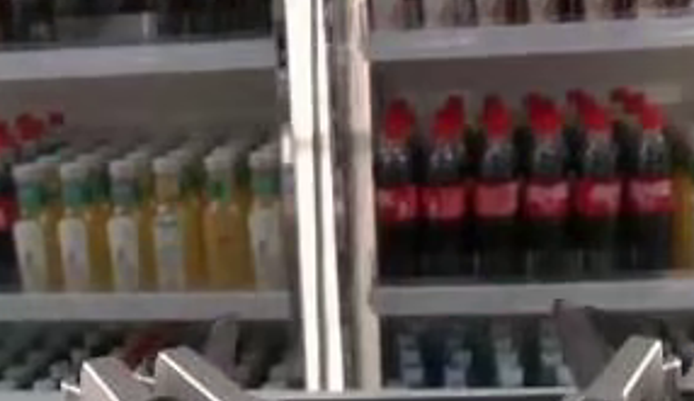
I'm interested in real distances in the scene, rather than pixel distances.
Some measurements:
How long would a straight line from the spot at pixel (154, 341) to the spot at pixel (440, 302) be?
~49.2 centimeters
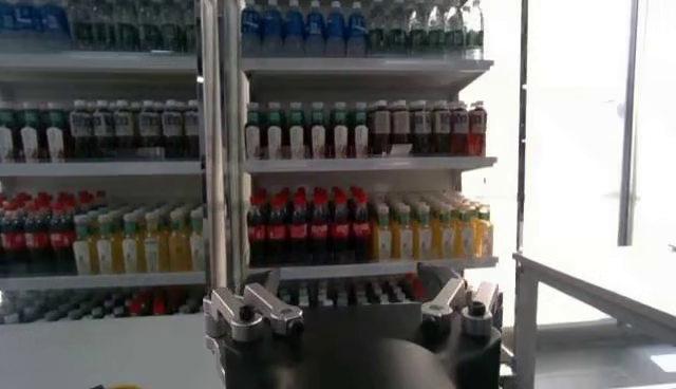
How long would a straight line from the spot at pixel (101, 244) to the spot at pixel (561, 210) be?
~208.8 centimeters
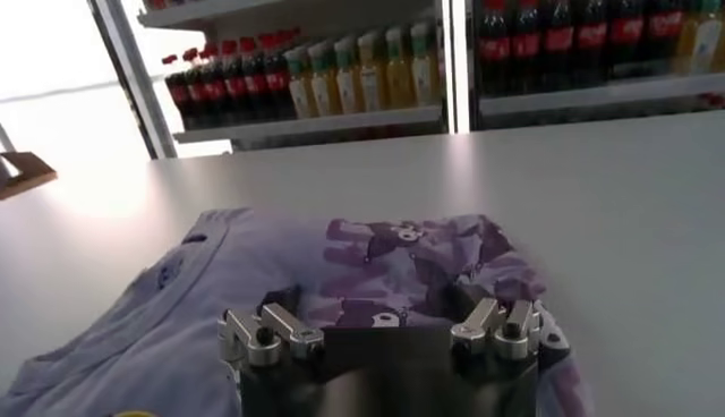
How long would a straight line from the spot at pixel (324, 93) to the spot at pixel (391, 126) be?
~26.4 centimeters
